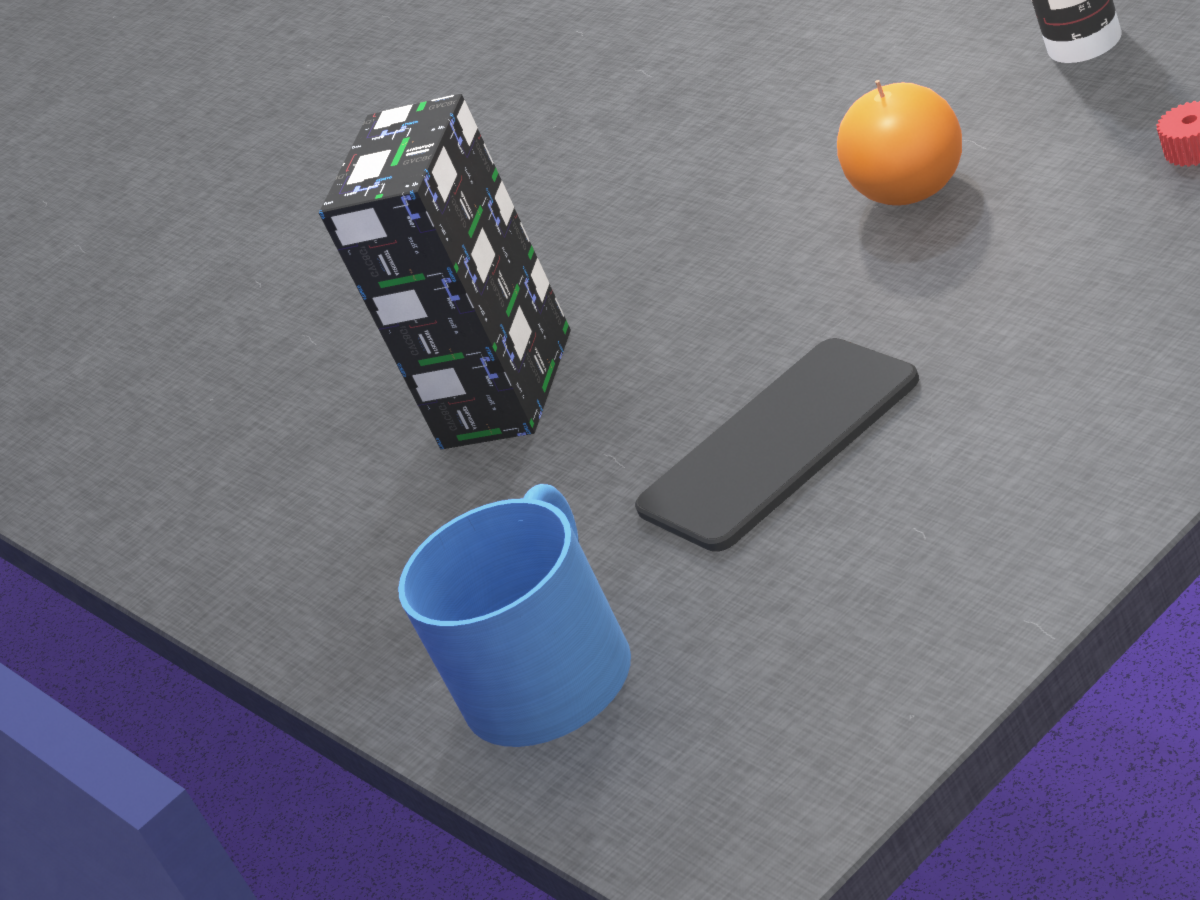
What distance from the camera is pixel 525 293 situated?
4.686ft

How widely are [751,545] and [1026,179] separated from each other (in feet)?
1.01

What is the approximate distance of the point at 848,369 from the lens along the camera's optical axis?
1335mm

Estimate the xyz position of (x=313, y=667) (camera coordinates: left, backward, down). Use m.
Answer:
(0.148, -1.317, 0.113)

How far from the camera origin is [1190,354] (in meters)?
1.25

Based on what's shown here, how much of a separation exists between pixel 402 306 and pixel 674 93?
366mm

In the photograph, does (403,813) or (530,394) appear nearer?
(530,394)

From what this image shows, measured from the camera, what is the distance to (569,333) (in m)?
1.48

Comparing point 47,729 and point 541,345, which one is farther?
point 541,345

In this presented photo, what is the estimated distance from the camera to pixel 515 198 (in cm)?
163.2

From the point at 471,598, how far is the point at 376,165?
0.26m

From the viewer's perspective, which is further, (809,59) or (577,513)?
(809,59)

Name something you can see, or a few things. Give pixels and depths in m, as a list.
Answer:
- box [447,272]: 1.350 m

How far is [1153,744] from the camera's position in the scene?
6.439 feet

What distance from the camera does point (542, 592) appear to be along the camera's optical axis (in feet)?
3.82

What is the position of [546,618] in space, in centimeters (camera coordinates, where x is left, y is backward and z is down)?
(2.5, -116.9, 7.7)

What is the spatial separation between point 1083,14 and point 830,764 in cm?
56.9

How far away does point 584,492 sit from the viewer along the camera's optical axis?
1.35 meters
